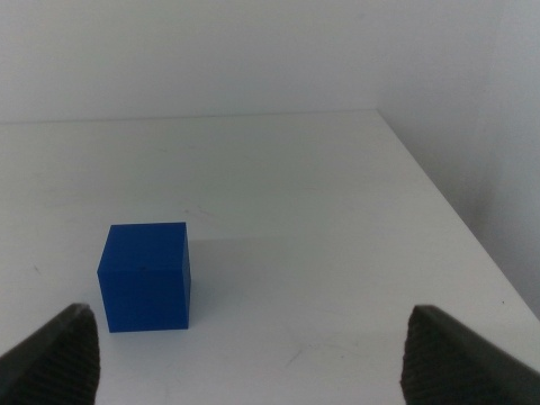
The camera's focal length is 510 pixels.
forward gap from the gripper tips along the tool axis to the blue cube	16 centimetres
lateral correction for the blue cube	left
